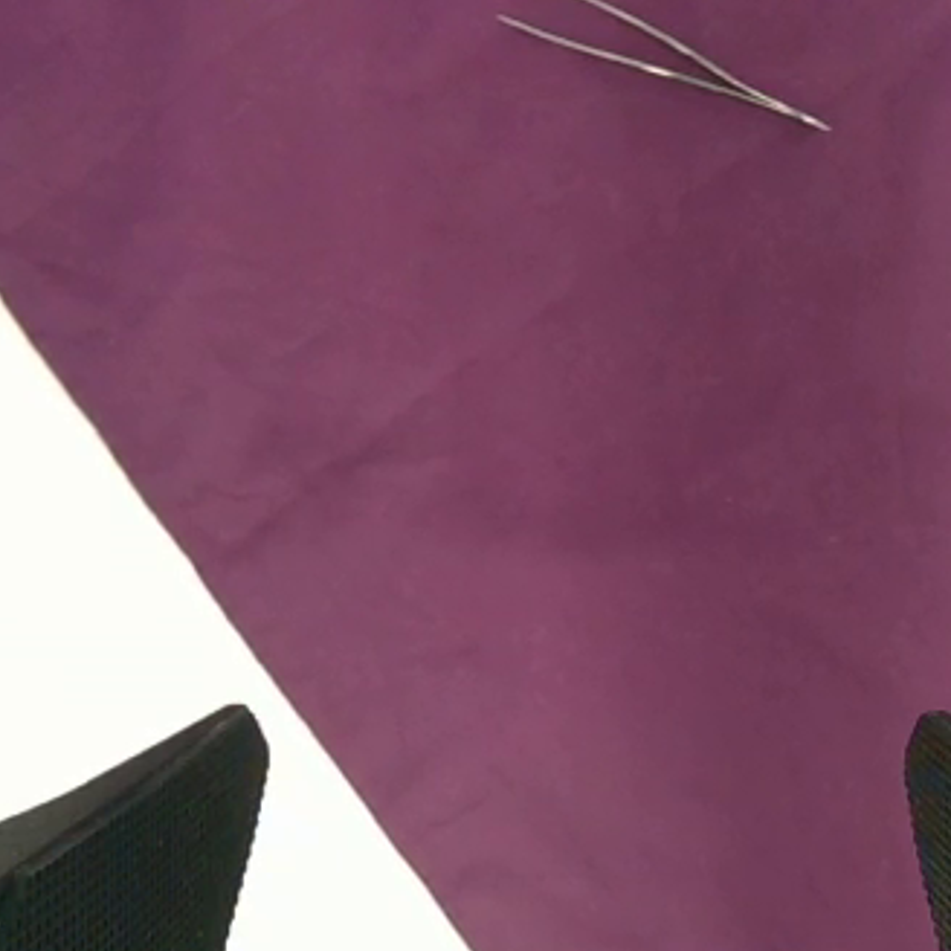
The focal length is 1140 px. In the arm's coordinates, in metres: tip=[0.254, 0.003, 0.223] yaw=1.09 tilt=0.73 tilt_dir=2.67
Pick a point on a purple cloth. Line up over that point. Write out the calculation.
Purple cloth: pixel (627, 439)
Spot straight below the gripper: (596, 557)
Error right in the image ≈ 0.009 m
Error up in the image ≈ 0.036 m
Image right, in the arm's axes = (cos(yaw), sin(yaw)) = (cos(1.09), sin(1.09)) = (0.462, 0.887)
Image up, in the arm's axes = (-sin(yaw), cos(yaw)) = (-0.887, 0.462)
Move = error right * image right + error up * image up = 0.009 * (0.462, 0.887) + 0.036 * (-0.887, 0.462) = (-0.028, 0.025) m
Target = tip + move = (0.254, 0.003) + (-0.028, 0.025) = (0.226, 0.028) m
Length of the move = sqrt((-0.028)^2 + 0.025^2) = 0.038 m
Already lined up (within 0.02 m)? 0.038 >= 0.02, so no
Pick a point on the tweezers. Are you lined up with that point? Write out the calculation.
Tweezers: pixel (720, 79)
Spot straight below the gripper: (596, 557)
Error right in the image ≈ 0.036 m
Error up in the image ≈ 0.144 m
Image right, in the arm's axes = (cos(yaw), sin(yaw)) = (cos(1.09), sin(1.09)) = (0.462, 0.887)
Image up, in the arm's axes = (-sin(yaw), cos(yaw)) = (-0.887, 0.462)
Move = error right * image right + error up * image up = 0.036 * (0.462, 0.887) + 0.144 * (-0.887, 0.462) = (-0.111, 0.098) m
Target = tip + move = (0.254, 0.003) + (-0.111, 0.098) = (0.143, 0.101) m
Length of the move = sqrt((-0.111)^2 + 0.098^2) = 0.148 m
Lined up (within 0.02 m)? 0.148 >= 0.02, so no
